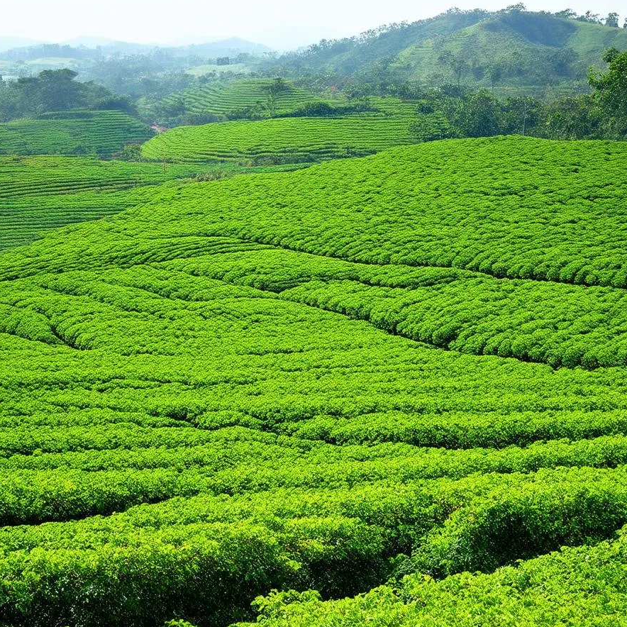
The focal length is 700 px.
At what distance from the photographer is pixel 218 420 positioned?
1222 inches

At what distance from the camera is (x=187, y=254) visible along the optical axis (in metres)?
59.3

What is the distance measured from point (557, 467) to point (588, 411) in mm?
5755

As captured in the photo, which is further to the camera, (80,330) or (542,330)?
(80,330)

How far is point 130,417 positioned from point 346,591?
1525cm

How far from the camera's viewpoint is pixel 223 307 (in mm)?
47648

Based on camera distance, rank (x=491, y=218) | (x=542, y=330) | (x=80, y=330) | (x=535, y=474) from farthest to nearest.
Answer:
(x=491, y=218) > (x=80, y=330) > (x=542, y=330) > (x=535, y=474)

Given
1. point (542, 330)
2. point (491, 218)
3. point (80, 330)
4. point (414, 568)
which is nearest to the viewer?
point (414, 568)

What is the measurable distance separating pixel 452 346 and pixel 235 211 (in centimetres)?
3518

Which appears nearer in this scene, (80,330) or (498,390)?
(498,390)

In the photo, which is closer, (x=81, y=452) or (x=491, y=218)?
(x=81, y=452)

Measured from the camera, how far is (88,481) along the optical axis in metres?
24.9

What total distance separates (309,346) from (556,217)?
2510cm

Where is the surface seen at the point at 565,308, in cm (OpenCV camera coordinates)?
(1441, -27, 4038)

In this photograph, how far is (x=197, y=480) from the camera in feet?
83.3

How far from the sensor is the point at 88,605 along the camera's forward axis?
734 inches

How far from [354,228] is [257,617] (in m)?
44.2

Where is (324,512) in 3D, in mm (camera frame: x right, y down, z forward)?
(339, 6186, 21812)

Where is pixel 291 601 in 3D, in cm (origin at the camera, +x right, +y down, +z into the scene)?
(-60, 766, 1867)

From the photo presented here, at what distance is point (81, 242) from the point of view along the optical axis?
2600 inches

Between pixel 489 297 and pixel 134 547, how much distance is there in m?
30.2

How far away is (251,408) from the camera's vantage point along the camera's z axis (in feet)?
105

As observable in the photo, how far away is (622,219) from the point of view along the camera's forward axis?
51759 mm
